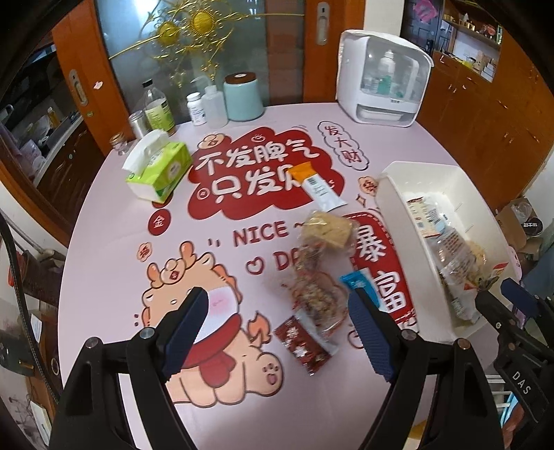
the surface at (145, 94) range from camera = 42 cm
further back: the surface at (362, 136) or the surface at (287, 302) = the surface at (362, 136)
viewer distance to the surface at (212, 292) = 31 cm
